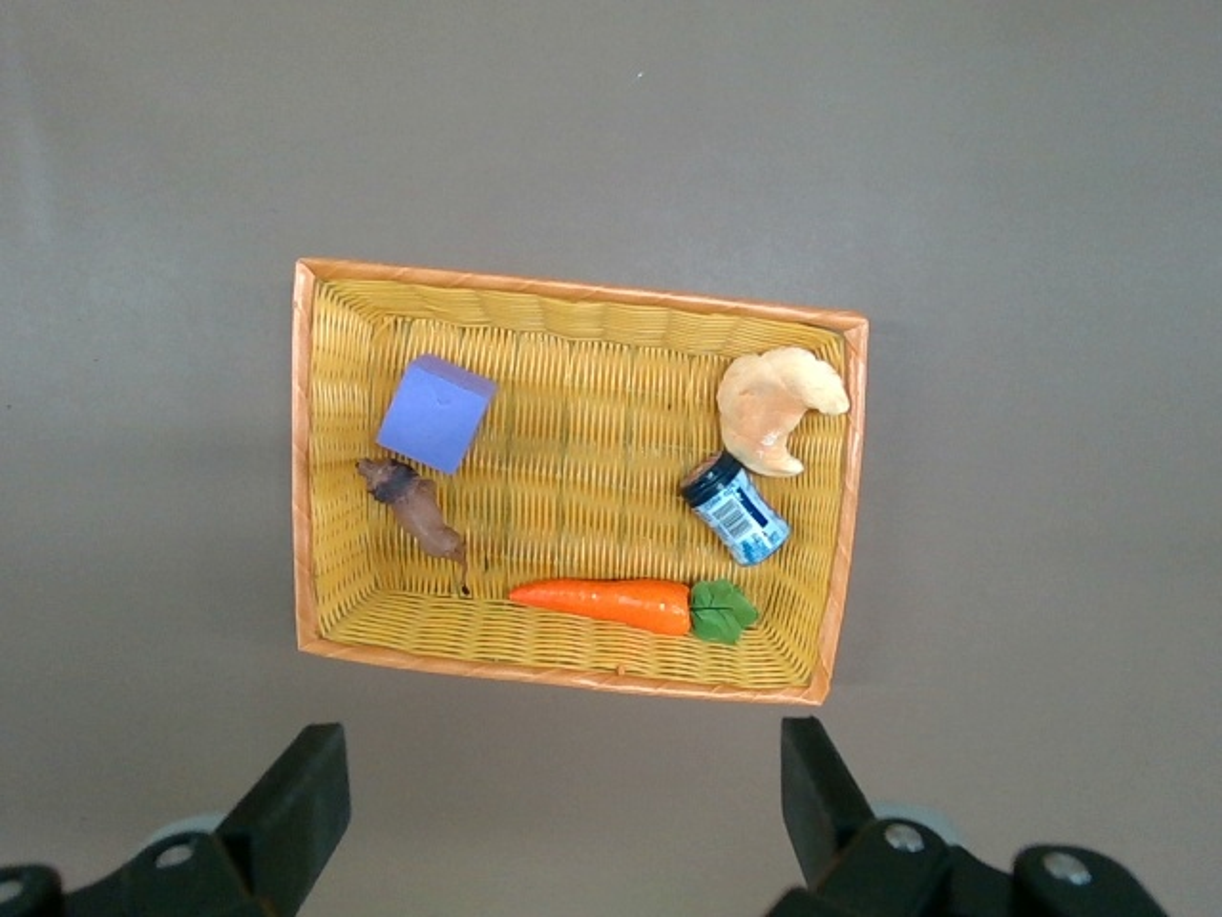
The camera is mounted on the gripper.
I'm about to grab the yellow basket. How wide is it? ~392 mm.
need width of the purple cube ~60 mm.
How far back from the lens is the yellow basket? ~570 mm.
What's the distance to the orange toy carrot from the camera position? ~565 mm.
